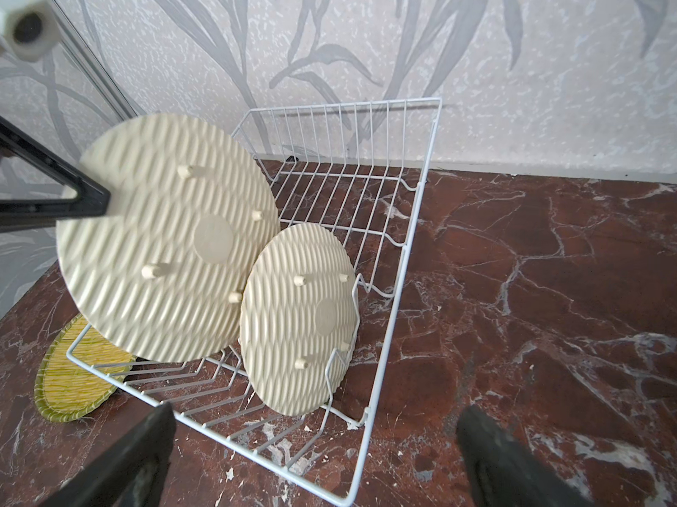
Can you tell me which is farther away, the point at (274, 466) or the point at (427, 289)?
the point at (427, 289)

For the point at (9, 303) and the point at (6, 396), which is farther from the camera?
the point at (9, 303)

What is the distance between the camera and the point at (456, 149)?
51.8 centimeters

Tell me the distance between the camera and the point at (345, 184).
53.0 centimeters

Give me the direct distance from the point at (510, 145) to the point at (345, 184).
26.9 centimeters

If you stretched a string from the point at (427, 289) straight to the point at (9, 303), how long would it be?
85.2 centimeters

